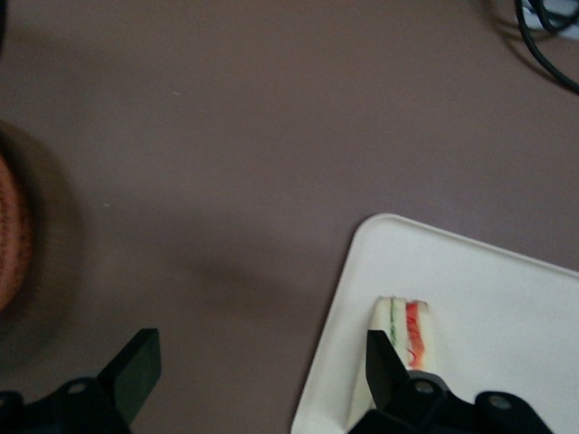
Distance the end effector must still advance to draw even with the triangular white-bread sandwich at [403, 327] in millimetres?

160

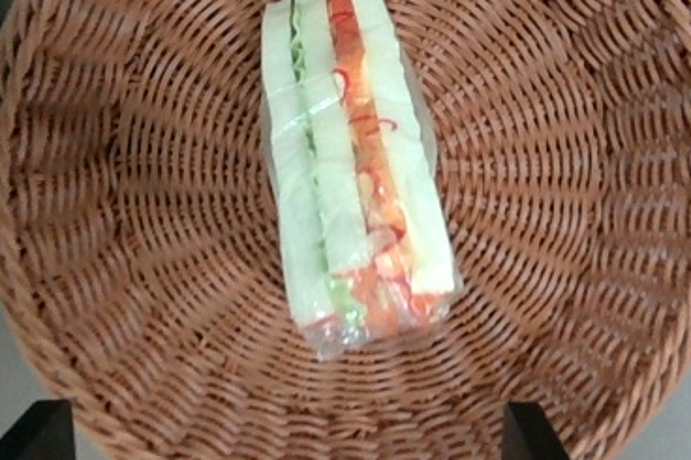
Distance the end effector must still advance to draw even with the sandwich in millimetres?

74

